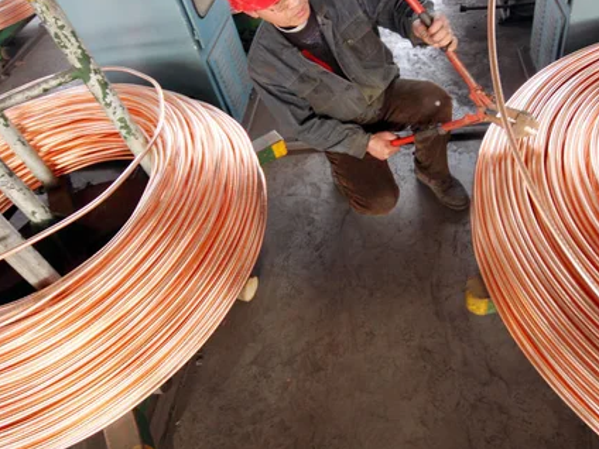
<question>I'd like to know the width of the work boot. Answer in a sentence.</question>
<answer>The span of the work boot from edge to edge is 0.11 meters.</answer>
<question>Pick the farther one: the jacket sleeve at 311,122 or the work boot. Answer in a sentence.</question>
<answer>Of the jacket sleeve at 311,122 and the work boot, the more remote from the camera is the work boot.</answer>
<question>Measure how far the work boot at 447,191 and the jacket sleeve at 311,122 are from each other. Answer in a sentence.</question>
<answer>From the work boot at 447,191 to the jacket sleeve at 311,122 it is 0.75 meters.</answer>
